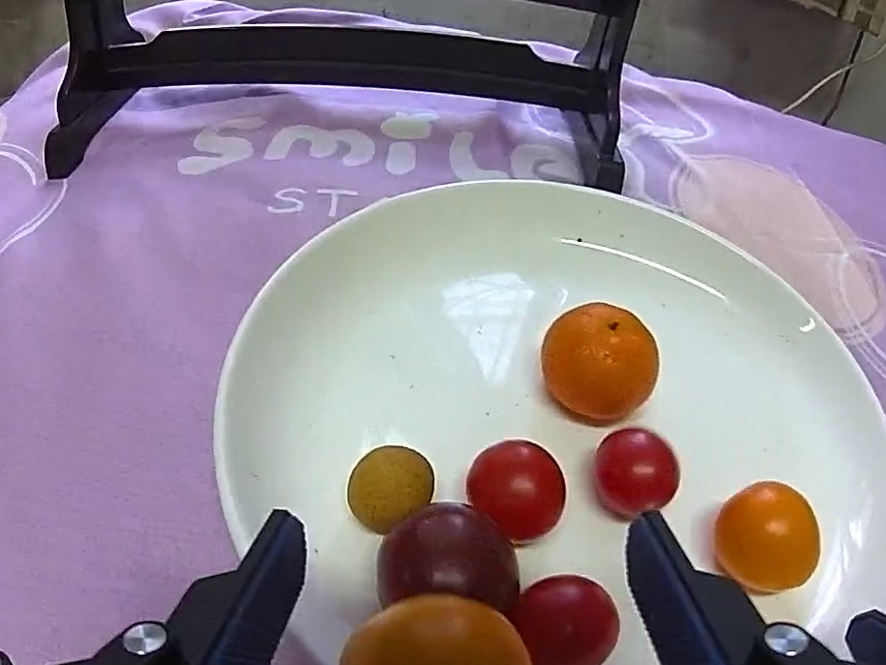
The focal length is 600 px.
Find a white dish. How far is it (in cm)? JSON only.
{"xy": [405, 323], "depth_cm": 23.9}
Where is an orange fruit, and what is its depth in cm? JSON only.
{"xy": [599, 349], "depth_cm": 20.4}
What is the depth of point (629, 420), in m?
0.23
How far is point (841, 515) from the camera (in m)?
0.20
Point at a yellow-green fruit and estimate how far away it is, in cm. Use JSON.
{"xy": [389, 480], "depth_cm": 17.0}
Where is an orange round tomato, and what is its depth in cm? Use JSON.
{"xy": [765, 528], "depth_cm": 16.7}
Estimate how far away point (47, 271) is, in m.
0.23
